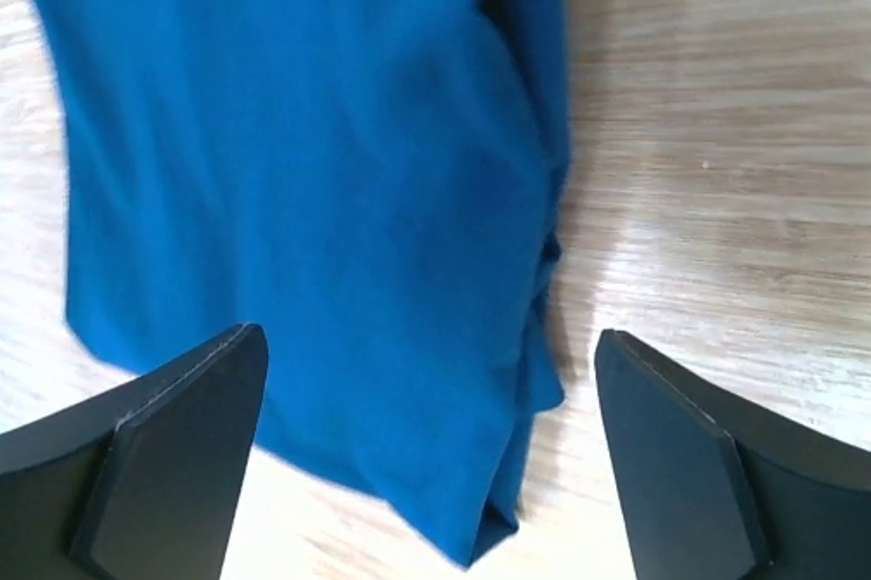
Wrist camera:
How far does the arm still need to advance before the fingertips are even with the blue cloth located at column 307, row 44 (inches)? 3.2 inches forward.
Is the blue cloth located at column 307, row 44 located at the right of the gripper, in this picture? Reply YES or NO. NO
